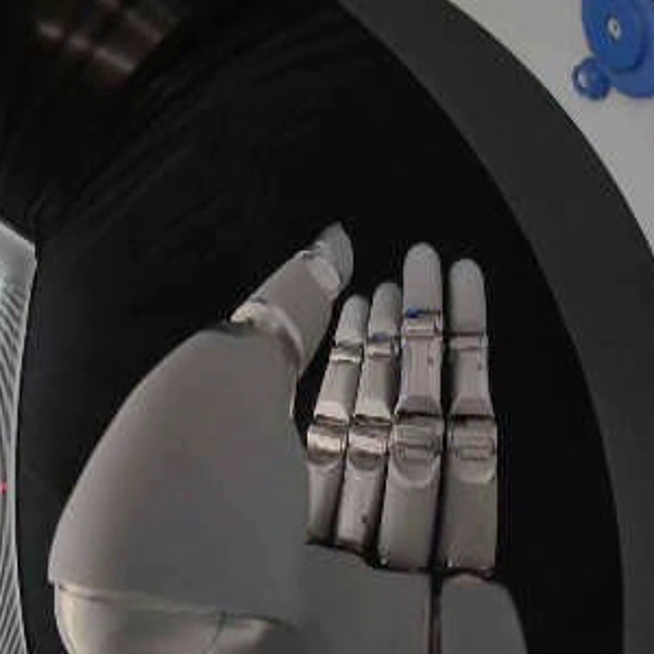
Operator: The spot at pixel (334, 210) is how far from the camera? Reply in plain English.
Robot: In this image, the depth of the spot at pixel (334, 210) is roughly 27.9 inches.
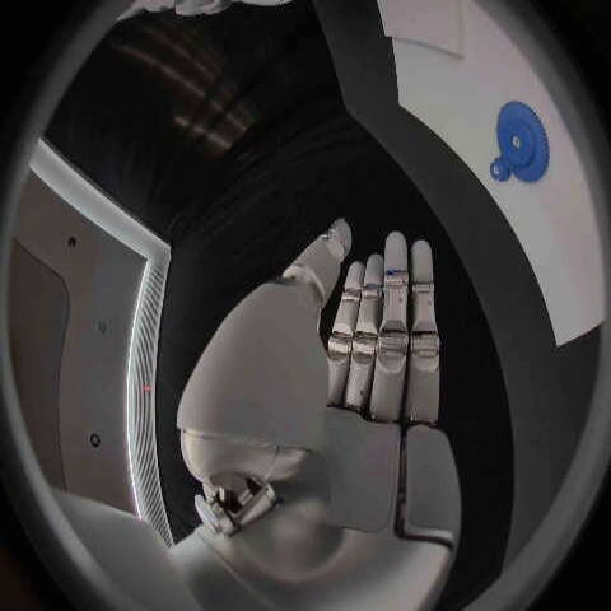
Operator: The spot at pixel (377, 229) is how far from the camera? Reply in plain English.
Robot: In this image, the depth of the spot at pixel (377, 229) is roughly 24.8 inches.
